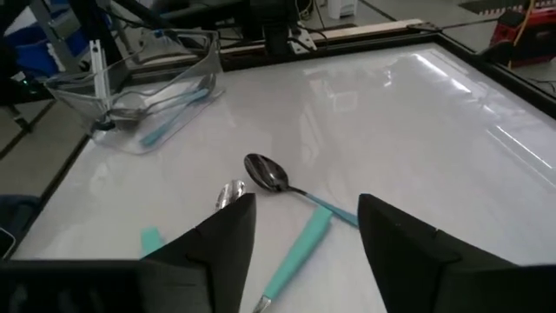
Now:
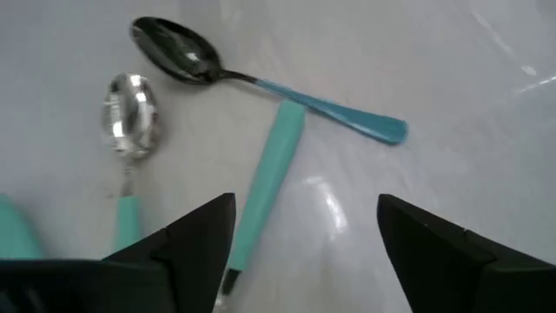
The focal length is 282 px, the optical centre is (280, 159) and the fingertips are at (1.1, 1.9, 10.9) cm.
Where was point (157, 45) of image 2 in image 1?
[255, 167]
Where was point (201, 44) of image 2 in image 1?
[278, 169]
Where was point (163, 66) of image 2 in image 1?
[255, 179]
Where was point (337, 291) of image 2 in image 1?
out of view
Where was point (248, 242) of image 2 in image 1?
[280, 283]
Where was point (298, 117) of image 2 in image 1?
[326, 218]
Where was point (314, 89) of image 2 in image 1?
[340, 203]
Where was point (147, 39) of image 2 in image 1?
[250, 164]
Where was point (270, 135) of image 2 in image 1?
[306, 225]
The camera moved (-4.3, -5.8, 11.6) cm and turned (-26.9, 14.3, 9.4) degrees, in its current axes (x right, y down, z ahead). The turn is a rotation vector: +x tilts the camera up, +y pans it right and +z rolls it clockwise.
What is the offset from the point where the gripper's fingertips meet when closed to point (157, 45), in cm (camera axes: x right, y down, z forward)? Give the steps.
In image 1: (255, 167)
Lens distortion: small, but the point shifts too little to triangulate reliably
Depth by eye ≈ 18.6 cm
Right of the camera = (x - centre x) · depth / focal length = (157 - 280) · 18.6 / 282 = -8.1 cm
Down from the camera = (y - centre y) · depth / focal length = (45 - 159) · 18.6 / 282 = -7.5 cm
Offset = (right, down, depth) - fingertips = (-8.1, -7.5, 18.6) - (1.1, 1.9, 10.9) = (-9.2, -9.4, 7.7) cm
Is that point where the fingertips would close? no
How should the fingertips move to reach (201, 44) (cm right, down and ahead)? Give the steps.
In image 1: (278, 169)
Lens distortion: small, but the point shifts too little to triangulate reliably
Depth by eye ≈ 20.1 cm
Right of the camera = (x - centre x) · depth / focal length = (201 - 280) · 20.1 / 282 = -5.6 cm
Down from the camera = (y - centre y) · depth / focal length = (44 - 159) · 20.1 / 282 = -8.2 cm
Offset = (right, down, depth) - fingertips = (-5.6, -8.2, 20.1) - (1.1, 1.9, 10.9) = (-6.7, -10.1, 9.2) cm
Is that point where the fingertips would close? no
